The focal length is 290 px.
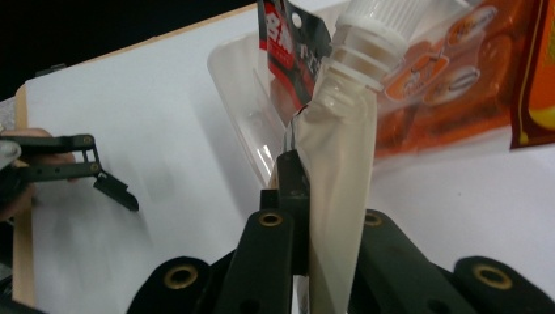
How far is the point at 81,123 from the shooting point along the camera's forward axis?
0.324 meters

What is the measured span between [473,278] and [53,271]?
0.311 metres

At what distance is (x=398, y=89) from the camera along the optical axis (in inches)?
9.70

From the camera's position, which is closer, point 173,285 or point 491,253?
point 173,285

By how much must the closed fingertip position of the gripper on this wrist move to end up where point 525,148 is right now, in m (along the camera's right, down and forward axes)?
(0.106, -0.010, 0.018)

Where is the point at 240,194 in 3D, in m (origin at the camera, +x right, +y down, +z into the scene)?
(-0.035, 0.036, 0.272)

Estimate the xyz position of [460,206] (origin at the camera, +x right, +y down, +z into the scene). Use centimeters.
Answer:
(16.5, 4.5, 25.5)

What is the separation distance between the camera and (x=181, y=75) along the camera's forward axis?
1.161 ft

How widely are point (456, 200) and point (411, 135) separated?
9.6 centimetres

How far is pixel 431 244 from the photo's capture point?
24.1 centimetres

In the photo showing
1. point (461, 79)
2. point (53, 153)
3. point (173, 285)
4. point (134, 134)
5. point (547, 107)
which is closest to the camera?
point (173, 285)

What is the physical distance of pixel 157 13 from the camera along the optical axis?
1059 mm

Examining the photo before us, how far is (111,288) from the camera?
9.33 inches

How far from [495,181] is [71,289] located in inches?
15.34

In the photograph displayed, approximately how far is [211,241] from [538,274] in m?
0.268

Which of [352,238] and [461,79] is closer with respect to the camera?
[352,238]

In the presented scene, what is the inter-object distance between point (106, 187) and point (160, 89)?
16.1cm

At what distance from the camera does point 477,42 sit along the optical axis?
0.196m

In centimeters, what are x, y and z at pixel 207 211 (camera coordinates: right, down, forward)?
(-6.5, 5.1, 26.6)

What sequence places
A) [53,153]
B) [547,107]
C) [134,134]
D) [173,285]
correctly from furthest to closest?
[134,134] → [53,153] → [547,107] → [173,285]

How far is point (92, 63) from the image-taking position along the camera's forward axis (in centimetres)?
37.3

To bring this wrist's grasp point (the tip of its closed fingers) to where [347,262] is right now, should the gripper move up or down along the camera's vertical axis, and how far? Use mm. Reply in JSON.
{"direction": "down", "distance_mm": 18}

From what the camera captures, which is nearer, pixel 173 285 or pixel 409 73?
pixel 173 285

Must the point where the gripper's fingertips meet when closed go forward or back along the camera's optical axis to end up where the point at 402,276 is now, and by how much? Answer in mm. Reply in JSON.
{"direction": "back", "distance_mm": 59}

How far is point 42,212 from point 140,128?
0.398 ft

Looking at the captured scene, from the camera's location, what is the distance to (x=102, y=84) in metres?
0.353

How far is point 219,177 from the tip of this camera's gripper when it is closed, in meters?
0.183
